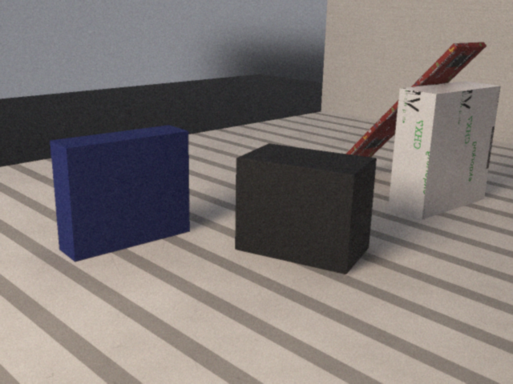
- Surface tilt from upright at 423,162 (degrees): 0°
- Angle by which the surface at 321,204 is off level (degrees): 90°
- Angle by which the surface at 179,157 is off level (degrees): 90°
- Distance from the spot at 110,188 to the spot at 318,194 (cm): 15.4 cm
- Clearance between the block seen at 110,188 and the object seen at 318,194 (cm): 5.1 cm
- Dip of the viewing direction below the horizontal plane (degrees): 18°
